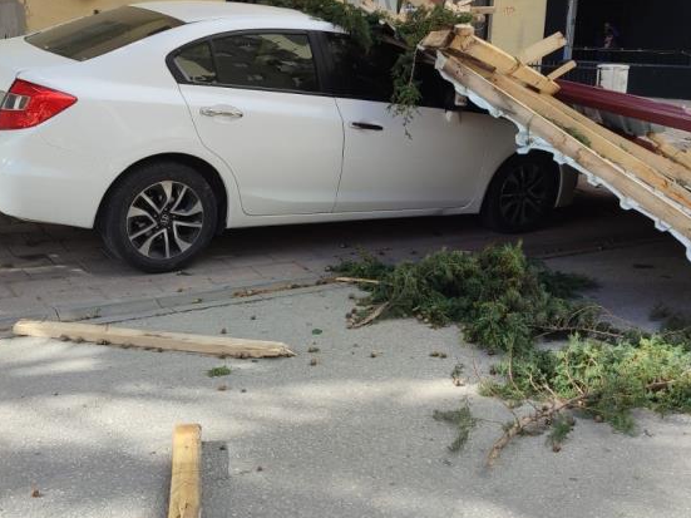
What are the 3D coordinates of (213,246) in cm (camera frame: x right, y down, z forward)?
(-95, -9, 721)

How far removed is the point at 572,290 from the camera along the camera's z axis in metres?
6.57

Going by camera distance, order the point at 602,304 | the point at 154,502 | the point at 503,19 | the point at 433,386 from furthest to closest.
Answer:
the point at 503,19
the point at 602,304
the point at 433,386
the point at 154,502

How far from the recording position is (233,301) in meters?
6.14

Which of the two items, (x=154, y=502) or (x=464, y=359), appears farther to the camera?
(x=464, y=359)

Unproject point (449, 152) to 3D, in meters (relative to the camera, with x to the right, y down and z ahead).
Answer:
(0.76, -0.78, 7.30)

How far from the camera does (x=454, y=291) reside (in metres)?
6.23

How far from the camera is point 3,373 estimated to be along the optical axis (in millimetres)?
4910

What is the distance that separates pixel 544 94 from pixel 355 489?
3.74 meters

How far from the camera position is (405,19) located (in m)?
6.87

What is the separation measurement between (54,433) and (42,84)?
2395 mm

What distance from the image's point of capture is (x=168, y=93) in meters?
6.14

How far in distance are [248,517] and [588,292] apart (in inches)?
141

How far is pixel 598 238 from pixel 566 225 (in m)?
0.41

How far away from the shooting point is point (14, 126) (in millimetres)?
5844

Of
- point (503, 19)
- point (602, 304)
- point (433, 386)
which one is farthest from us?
point (503, 19)

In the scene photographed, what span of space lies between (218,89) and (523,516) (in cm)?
353

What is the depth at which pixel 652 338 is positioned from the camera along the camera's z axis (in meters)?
5.63

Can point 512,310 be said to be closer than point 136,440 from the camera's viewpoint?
No

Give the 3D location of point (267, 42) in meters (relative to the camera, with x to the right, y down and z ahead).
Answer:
(-0.51, -1.43, 6.58)

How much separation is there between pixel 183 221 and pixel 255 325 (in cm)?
106

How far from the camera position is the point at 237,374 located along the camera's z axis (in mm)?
5057

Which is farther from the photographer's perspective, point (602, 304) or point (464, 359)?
point (602, 304)
